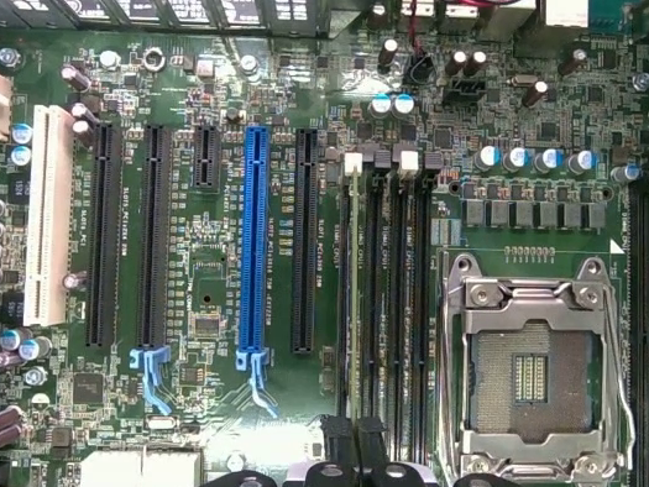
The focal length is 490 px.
Are the camera and the spot at pixel x=559, y=116 more than 90 mm apart? True or false?
Answer:
true
Where in the image do you see the motherboard, and how far from the camera (in mm)?
Answer:
x=223, y=246, 205 mm
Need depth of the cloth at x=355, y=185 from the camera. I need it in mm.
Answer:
cloth not visible
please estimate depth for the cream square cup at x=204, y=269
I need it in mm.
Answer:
no cream square cup in this image
